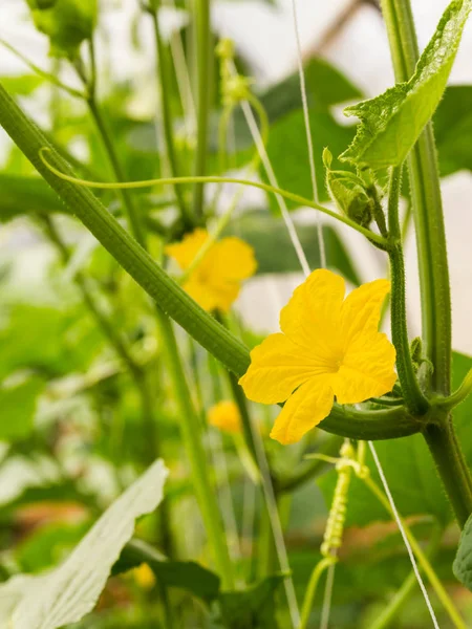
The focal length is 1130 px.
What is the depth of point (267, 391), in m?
0.336
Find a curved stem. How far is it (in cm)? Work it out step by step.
Position in the image: (209, 179)
Opposite edges: (42, 160), (385, 242)
Apparent span = √((385 − 42)² + (242 − 160)²) = 353 px
Physical span ≈ 10.5 cm
Distance = focal length × physical span / apparent span = 1130 × 10.5 / 353 = 33.6 cm
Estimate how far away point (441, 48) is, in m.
0.315
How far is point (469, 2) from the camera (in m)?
0.313
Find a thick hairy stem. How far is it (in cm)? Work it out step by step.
Position in the image: (399, 305)
Opposite edges: (392, 169), (415, 414)
Apparent span = √((415 − 392)² + (414 − 169)²) = 246 px
Physical span ≈ 7.3 cm
Distance = focal length × physical span / apparent span = 1130 × 7.3 / 246 = 33.5 cm
